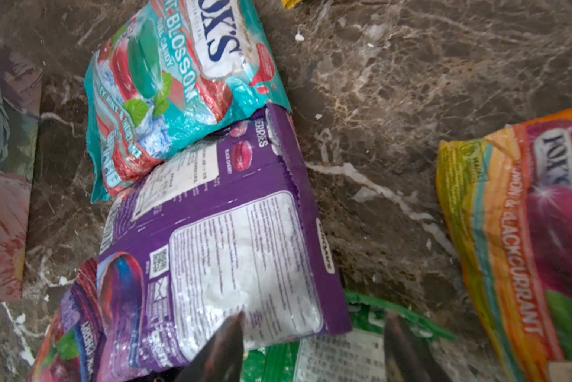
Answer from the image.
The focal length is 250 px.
- To put the purple packet @ x=215, y=245 where the green packet @ x=324, y=372 is, should it go right or left in the photo?
(A) right (B) left
- (A) right
- If the robot picked up the purple packet @ x=215, y=245, which way would it have to carry it in the image to reach the green packet @ x=324, y=372, down or up?
(A) up (B) down
- (B) down
